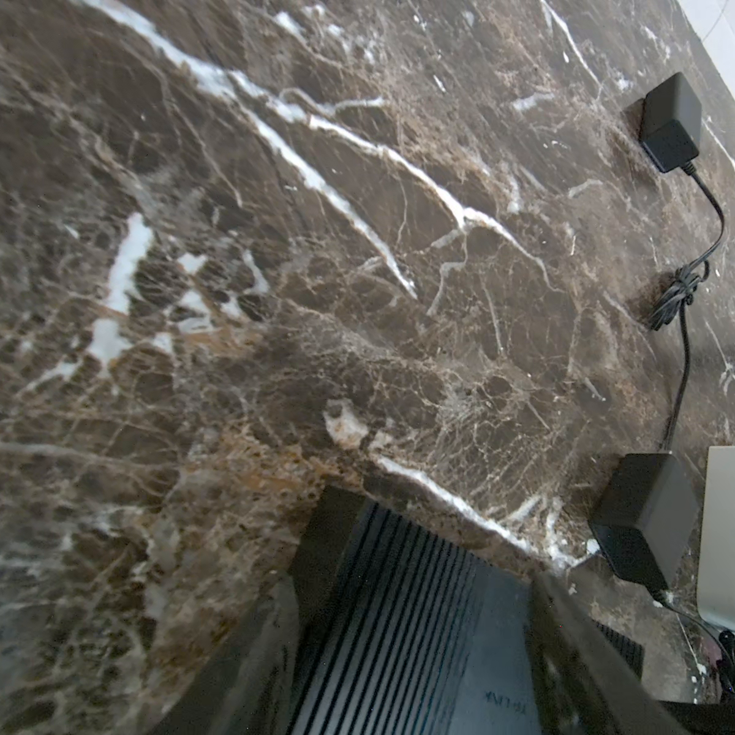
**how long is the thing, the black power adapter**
Approximately 6.1 cm.

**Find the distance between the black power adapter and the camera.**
It's 18.2 cm away.

